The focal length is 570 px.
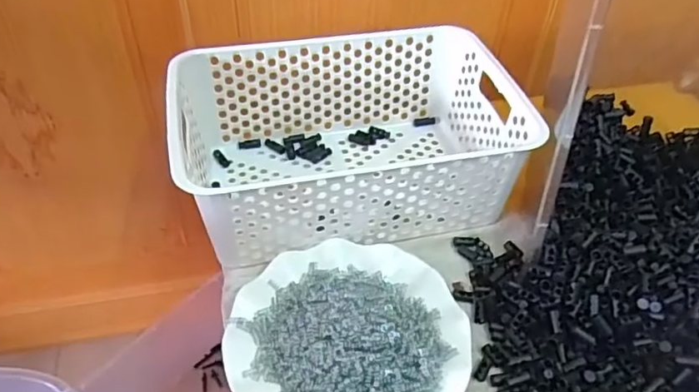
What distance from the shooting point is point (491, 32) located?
71.6 cm

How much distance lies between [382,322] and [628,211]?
0.25 metres

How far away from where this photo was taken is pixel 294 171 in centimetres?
59.8

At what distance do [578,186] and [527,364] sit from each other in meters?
0.16

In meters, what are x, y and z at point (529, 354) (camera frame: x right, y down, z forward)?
(0.138, 0.122, 0.435)

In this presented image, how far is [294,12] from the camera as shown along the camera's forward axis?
2.140 feet

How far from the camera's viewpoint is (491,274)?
49.3 centimetres

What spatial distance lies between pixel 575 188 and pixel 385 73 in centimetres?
23.7

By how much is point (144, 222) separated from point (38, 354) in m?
0.34

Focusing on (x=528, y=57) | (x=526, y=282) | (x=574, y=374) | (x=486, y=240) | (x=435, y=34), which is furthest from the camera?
(x=528, y=57)

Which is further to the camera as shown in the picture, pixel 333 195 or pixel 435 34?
pixel 435 34

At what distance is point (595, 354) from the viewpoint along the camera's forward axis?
0.44 meters

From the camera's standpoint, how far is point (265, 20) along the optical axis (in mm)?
650

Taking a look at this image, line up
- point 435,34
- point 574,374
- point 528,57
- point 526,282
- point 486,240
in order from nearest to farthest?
point 574,374 < point 526,282 < point 486,240 < point 435,34 < point 528,57

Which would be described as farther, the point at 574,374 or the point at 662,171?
the point at 662,171

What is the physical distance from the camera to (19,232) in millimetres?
792

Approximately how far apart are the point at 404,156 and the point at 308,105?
118mm

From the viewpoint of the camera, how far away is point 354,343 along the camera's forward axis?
40.6 centimetres

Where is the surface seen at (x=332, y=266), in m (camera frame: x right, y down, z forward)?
(-0.014, 0.061, 0.493)

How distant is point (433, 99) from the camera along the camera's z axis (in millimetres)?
643

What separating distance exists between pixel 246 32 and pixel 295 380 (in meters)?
0.41

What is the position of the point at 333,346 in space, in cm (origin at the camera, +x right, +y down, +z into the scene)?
(-1.1, 10.9, 40.9)

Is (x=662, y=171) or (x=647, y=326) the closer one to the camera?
(x=647, y=326)
